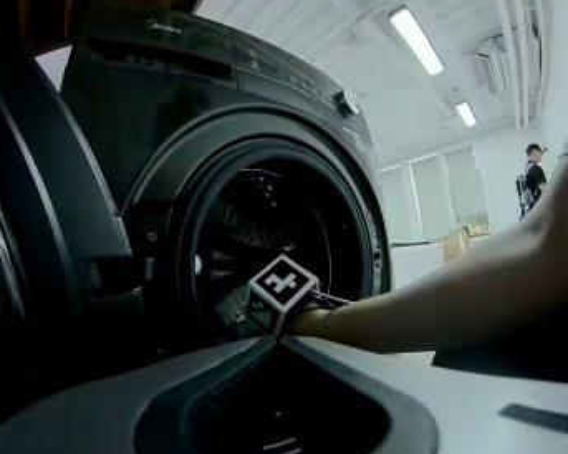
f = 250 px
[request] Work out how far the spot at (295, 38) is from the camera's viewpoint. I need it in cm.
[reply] ~221.5 centimeters
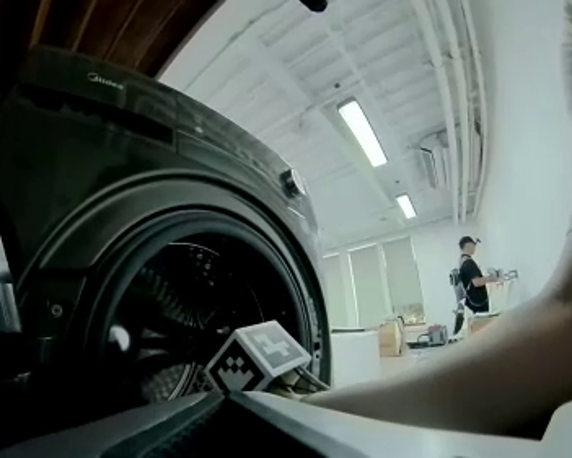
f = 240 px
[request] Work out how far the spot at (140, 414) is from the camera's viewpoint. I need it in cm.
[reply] ~6.4 centimeters
